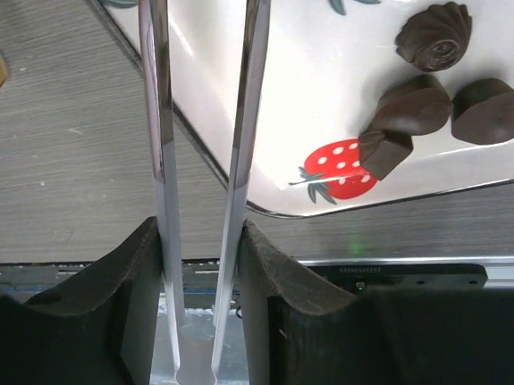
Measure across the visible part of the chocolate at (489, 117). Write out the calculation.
True size ≈ 3.2 cm
Edge pixels: (489, 79), (489, 144)
Apparent size = 144 − 79 = 65 px
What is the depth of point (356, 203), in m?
0.252
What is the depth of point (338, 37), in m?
0.178
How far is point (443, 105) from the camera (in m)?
0.179
